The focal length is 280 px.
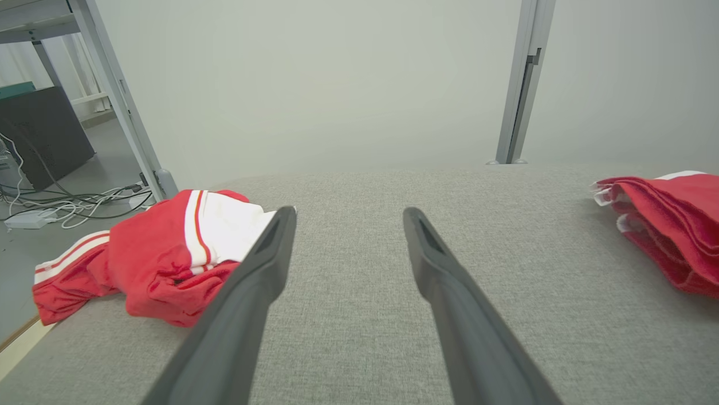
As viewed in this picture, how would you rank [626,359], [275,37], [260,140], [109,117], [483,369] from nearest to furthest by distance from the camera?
[483,369]
[626,359]
[275,37]
[260,140]
[109,117]

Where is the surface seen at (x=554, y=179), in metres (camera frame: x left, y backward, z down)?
(-0.252, -0.362, -0.029)

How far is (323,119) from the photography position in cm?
71.2

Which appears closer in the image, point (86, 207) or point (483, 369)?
point (483, 369)

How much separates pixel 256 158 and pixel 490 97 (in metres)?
0.62

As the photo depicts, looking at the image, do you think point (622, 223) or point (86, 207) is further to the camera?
point (86, 207)

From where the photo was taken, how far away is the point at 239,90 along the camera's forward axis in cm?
69.4

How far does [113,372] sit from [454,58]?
71.7 cm

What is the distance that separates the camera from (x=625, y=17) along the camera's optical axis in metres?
0.54

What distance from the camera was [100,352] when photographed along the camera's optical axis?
215mm

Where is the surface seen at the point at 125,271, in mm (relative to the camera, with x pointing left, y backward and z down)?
(176, -206, 52)

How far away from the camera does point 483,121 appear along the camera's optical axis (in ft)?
2.22

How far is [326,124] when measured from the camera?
719 millimetres

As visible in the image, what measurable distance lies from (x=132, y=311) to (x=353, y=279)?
0.16m

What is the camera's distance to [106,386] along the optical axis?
19.1 centimetres

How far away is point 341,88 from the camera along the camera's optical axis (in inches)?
26.25

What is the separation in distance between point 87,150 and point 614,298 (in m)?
2.16

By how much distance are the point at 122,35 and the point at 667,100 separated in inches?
50.89

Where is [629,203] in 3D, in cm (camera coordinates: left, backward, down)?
(-26.7, -27.1, 0.2)

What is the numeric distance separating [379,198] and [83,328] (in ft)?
1.05

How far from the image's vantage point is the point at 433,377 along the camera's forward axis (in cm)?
17.9

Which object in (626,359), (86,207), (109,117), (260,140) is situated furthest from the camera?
(109,117)

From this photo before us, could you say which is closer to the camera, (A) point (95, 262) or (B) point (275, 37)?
(A) point (95, 262)
